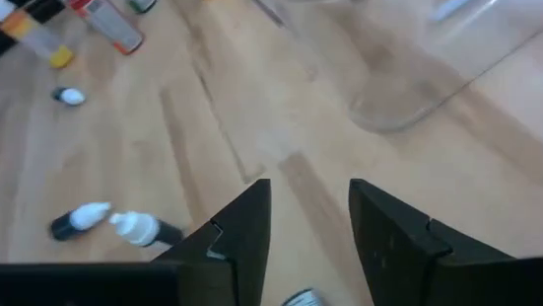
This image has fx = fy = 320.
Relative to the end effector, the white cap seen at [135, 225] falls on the left.
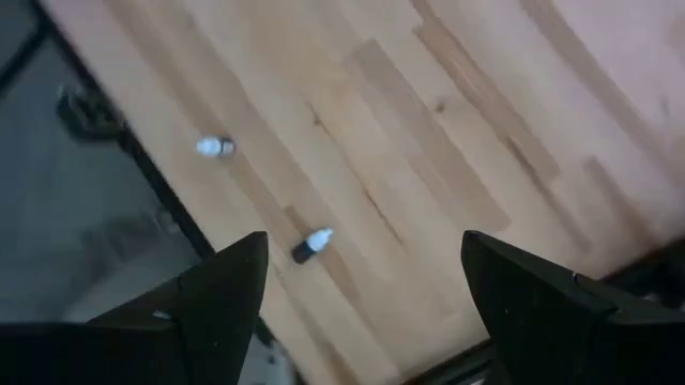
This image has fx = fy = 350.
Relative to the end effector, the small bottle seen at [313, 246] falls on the left.
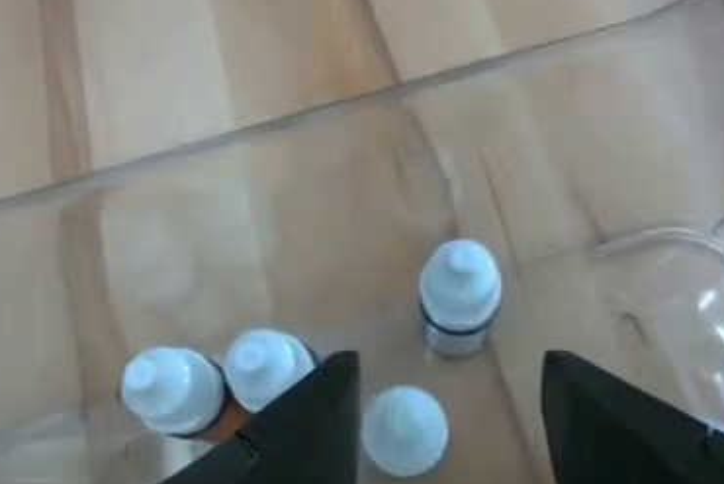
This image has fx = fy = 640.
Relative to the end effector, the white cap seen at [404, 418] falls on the left.
